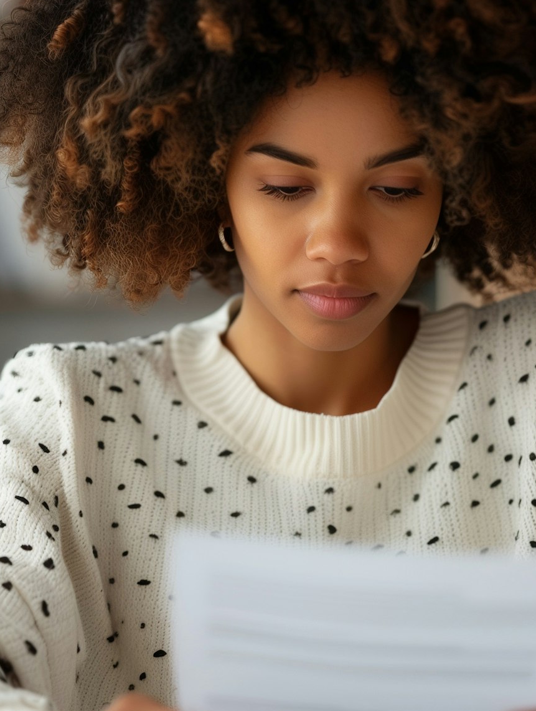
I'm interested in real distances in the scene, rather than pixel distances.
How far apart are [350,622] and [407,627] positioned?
0.03 meters

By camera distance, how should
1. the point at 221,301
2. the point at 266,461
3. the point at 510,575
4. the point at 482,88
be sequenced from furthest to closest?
the point at 221,301
the point at 266,461
the point at 482,88
the point at 510,575

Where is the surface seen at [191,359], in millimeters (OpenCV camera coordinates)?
(-70, 4, 1230)

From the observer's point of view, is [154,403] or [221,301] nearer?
[154,403]

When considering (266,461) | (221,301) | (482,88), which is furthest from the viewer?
(221,301)

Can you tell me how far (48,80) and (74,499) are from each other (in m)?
0.35

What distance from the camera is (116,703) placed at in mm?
692

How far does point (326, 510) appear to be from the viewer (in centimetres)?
115

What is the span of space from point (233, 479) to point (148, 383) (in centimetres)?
12

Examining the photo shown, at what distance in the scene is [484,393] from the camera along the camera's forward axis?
1.21 metres

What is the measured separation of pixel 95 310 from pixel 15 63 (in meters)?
1.76

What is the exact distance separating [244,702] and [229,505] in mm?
520

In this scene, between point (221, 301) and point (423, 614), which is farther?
point (221, 301)

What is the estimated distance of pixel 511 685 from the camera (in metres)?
0.62

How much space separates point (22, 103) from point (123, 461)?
1.05ft

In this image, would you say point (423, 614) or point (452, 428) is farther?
point (452, 428)

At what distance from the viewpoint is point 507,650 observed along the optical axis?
0.61 metres

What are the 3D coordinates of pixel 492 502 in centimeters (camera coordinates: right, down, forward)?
(20, 13, 118)

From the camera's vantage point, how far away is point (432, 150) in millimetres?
1015

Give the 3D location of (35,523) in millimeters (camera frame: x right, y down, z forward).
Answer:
(-175, 127, 1017)

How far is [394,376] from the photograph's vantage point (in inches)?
48.9

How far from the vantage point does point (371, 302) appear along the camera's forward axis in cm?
105

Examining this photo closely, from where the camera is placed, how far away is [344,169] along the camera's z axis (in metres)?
1.01
